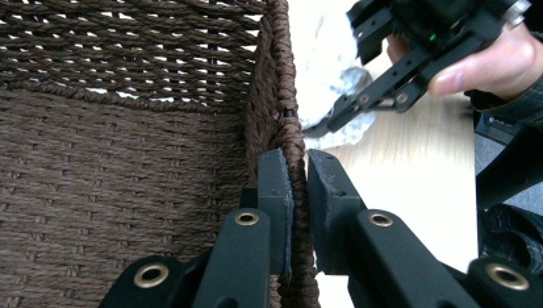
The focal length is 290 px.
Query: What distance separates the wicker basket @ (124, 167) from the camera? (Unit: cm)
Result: 21.4 cm
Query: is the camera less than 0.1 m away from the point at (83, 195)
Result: no
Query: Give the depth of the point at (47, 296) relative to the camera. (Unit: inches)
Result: 6.8 in
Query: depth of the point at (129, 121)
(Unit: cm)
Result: 23.1 cm
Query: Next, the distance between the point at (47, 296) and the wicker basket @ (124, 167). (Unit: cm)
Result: 9.1 cm
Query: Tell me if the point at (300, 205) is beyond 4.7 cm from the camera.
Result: yes
